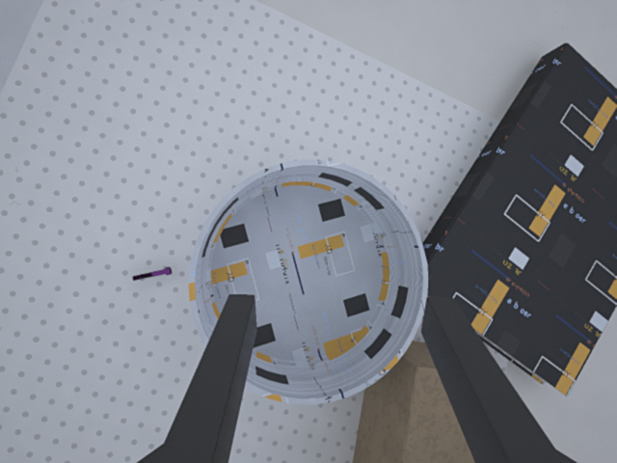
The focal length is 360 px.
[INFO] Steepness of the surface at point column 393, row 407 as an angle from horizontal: 90 degrees
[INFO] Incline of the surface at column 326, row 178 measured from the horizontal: 85 degrees
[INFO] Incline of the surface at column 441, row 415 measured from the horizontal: 0 degrees
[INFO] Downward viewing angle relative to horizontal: 79 degrees
